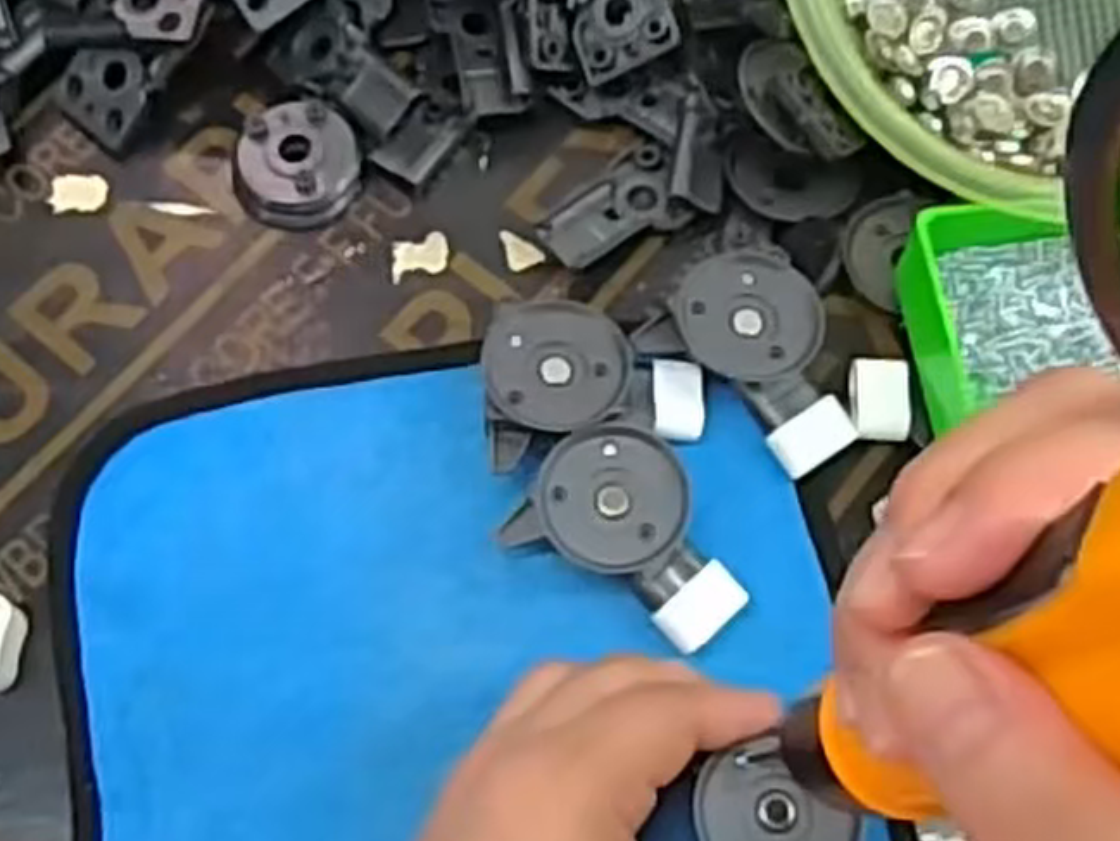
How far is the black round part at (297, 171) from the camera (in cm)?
44.0
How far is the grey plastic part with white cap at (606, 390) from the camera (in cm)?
39.5
